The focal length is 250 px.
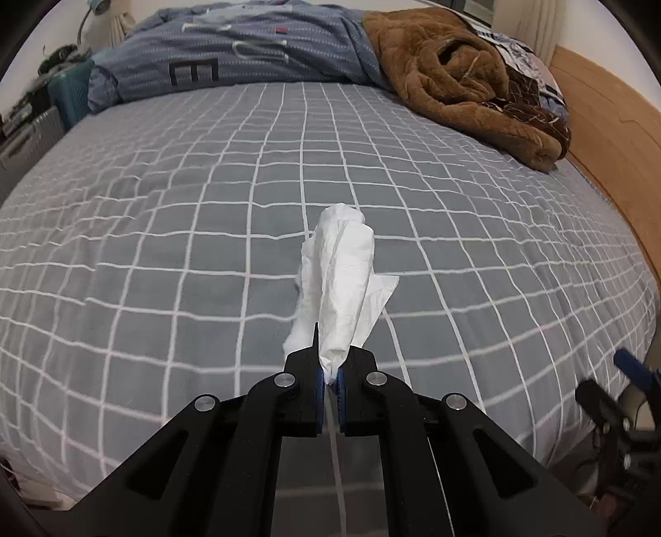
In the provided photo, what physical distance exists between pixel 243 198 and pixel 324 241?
13.7 cm

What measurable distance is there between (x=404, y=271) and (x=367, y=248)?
0.091 meters

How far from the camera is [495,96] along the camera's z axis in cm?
49.1

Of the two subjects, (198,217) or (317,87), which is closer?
(198,217)

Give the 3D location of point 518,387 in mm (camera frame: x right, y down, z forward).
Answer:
(139, 85, 132)

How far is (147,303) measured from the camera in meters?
0.146

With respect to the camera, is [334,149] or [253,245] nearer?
[253,245]

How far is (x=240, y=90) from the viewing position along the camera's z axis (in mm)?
498

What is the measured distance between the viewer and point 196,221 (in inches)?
7.71

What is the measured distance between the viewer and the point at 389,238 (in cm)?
21.2

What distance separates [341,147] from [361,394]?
1.019 ft

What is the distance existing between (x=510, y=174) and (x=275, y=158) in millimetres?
416

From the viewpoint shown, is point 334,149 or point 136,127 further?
point 136,127

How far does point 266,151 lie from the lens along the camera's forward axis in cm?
28.3

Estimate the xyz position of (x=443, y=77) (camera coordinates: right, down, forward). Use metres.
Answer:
(0.286, -0.481, 0.442)

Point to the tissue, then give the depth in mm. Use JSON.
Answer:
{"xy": [345, 281], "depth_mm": 101}

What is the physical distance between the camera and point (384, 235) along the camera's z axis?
0.213m

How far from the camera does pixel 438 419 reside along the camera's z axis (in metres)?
0.060
